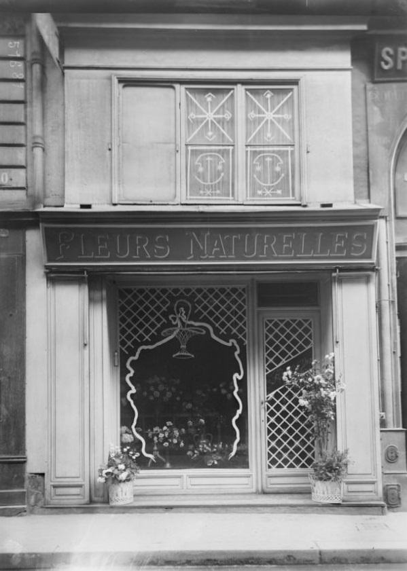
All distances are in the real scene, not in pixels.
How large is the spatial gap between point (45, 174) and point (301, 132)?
3383 mm

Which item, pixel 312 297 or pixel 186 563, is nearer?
pixel 186 563

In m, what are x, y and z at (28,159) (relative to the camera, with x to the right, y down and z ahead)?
(-2.25, -1.62, 8.95)

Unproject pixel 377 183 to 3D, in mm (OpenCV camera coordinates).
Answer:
(2285, -1339, 9117)

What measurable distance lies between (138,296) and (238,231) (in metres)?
1.70

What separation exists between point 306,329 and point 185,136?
3059mm

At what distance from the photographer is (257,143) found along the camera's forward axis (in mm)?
9148

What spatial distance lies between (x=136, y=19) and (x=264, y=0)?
163cm

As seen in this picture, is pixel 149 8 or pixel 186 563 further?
pixel 149 8

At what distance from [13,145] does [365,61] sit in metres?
4.76

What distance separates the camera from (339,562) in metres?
7.09

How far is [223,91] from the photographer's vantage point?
9.15 metres

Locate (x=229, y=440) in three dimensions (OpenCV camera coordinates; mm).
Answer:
(344, 2076, 9258)

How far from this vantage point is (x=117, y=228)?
871cm

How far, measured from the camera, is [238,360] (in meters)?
9.35

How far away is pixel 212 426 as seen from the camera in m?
9.25

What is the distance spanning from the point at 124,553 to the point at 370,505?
323 cm

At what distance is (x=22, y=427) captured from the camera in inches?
343

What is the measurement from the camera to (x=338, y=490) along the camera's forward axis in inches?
337

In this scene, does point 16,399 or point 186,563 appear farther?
point 16,399

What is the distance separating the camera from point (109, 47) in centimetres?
899
